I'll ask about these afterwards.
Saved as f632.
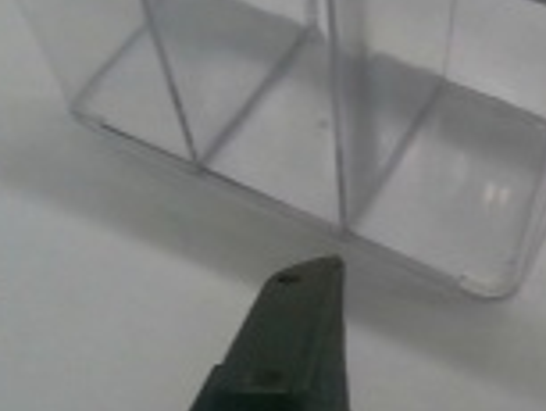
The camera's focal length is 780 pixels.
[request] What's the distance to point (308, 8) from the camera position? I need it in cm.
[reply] 14.0
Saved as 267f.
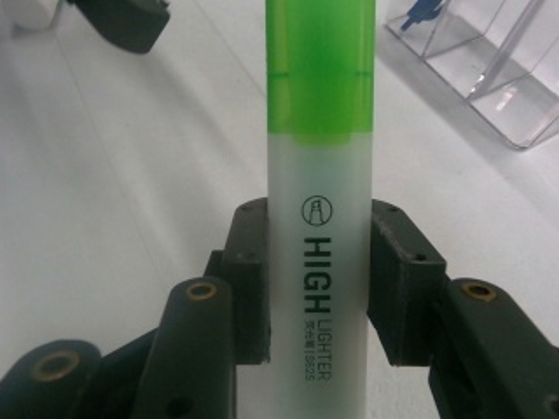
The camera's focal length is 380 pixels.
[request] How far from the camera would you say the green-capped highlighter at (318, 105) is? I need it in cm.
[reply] 7.5
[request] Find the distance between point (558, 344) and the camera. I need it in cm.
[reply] 15.9
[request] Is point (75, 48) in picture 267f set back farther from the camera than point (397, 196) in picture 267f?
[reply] yes
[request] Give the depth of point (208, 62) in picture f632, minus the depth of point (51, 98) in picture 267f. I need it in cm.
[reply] -4.0
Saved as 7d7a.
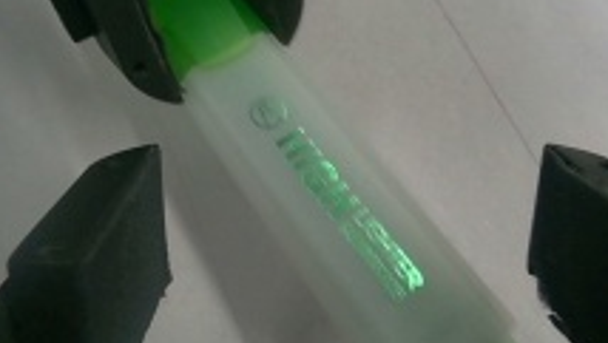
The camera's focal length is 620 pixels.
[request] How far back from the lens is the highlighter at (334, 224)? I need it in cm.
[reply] 11.1
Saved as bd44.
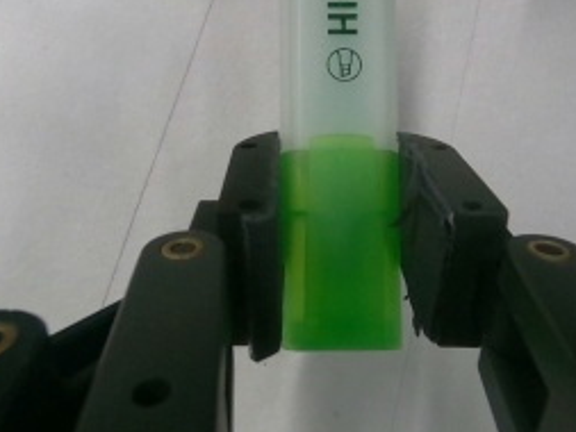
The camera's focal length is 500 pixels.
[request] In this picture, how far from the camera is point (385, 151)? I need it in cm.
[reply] 9.2
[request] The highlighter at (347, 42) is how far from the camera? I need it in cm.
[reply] 9.4
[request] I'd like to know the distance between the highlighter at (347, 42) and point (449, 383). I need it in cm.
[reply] 9.8
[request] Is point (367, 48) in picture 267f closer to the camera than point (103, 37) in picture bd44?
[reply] yes
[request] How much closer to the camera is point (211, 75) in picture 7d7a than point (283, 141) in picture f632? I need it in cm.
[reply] 6.7
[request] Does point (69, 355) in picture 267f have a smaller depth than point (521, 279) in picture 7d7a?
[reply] yes
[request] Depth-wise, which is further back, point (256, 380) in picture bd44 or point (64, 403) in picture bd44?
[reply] point (256, 380) in picture bd44
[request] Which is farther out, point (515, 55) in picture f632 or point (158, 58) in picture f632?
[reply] point (158, 58) in picture f632
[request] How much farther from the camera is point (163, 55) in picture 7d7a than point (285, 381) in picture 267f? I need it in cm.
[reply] 3.9
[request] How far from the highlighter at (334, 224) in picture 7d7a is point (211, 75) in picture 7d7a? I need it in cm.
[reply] 4.1
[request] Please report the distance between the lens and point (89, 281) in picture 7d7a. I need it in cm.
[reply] 6.7
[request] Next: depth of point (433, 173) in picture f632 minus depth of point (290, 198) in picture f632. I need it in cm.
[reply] -4.3
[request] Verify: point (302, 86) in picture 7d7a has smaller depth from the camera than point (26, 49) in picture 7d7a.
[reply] yes
